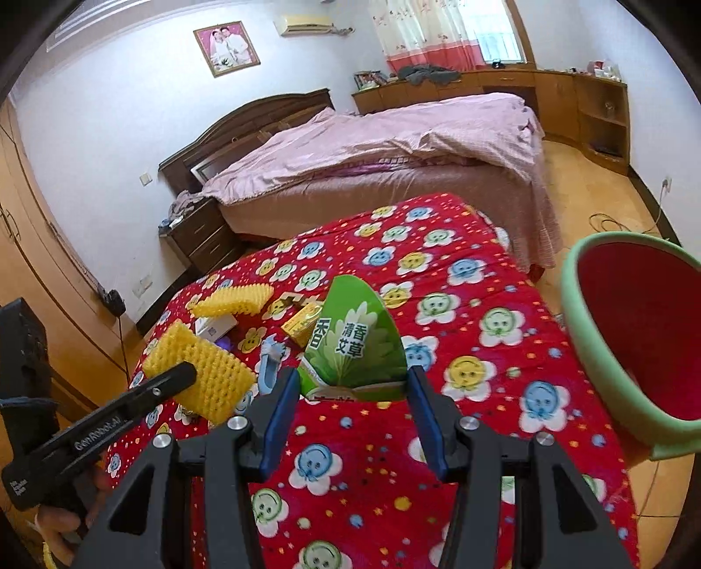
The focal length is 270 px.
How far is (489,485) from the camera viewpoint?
1.90 inches

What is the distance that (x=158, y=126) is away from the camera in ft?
4.429

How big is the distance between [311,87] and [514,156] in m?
2.858

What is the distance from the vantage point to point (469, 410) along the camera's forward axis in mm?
154

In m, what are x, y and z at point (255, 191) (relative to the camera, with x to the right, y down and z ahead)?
(-0.542, -0.636, 1.361)

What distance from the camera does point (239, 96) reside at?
1.778 m

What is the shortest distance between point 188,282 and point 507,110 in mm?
2489

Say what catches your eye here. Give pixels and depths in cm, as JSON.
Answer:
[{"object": "green paper box", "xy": [355, 346], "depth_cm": 10.9}, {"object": "small yellow box", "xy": [302, 324], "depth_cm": 24.6}]

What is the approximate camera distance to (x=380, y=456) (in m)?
0.154

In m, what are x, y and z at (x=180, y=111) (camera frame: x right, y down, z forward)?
(-1.400, -1.583, 1.435)

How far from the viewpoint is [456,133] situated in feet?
2.103

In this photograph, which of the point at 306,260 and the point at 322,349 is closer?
the point at 322,349

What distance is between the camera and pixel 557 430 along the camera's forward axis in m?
0.117

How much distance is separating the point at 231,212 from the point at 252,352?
1644 mm

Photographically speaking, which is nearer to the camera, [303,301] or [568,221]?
[303,301]

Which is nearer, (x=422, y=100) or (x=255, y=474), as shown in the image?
(x=255, y=474)

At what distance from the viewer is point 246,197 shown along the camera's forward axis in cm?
141.5
